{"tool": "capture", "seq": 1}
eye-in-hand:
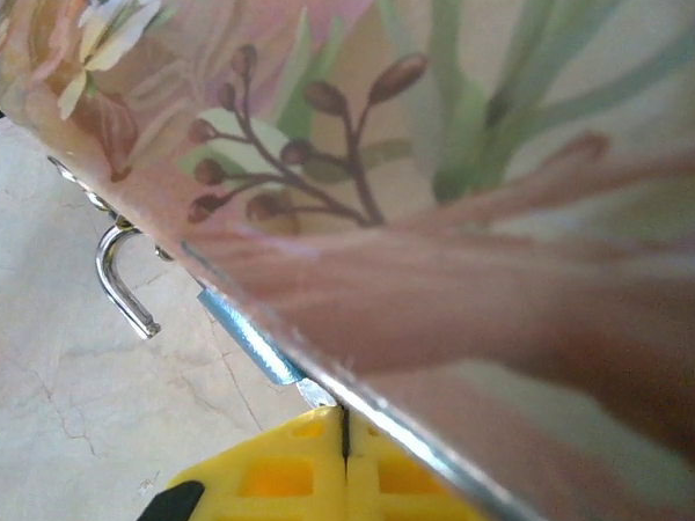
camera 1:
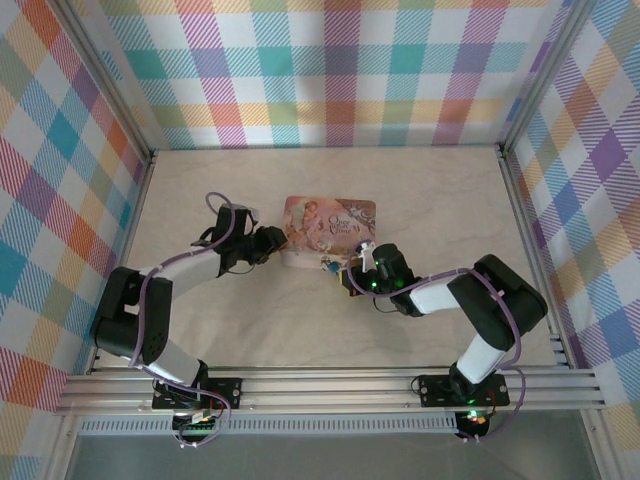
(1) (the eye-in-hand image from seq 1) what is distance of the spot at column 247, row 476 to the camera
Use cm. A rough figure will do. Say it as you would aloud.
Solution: seven centimetres
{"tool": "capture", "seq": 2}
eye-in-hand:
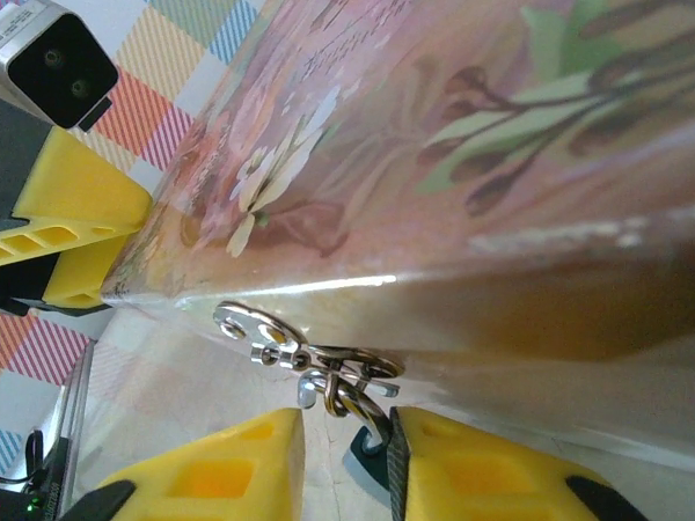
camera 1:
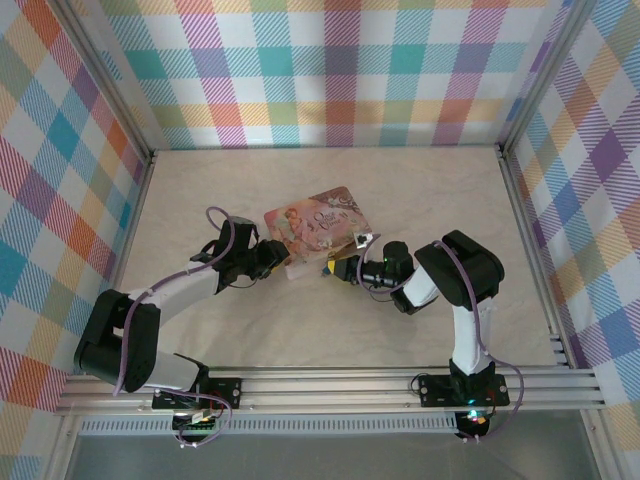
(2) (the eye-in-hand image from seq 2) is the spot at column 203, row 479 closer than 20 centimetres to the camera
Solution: yes
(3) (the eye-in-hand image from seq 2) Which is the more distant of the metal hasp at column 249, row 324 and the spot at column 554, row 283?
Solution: the metal hasp at column 249, row 324
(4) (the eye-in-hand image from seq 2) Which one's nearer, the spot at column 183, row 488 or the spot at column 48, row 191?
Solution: the spot at column 183, row 488
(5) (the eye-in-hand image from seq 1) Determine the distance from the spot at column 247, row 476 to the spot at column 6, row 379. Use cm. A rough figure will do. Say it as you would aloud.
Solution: twenty-four centimetres
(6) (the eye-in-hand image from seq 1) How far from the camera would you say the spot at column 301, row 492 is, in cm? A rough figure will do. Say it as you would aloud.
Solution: seven centimetres
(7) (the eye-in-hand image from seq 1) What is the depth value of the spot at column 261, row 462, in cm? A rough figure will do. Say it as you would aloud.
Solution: seven centimetres
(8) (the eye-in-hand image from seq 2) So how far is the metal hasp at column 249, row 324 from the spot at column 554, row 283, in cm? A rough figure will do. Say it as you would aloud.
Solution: five centimetres
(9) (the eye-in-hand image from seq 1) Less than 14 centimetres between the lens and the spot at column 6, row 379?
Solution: no
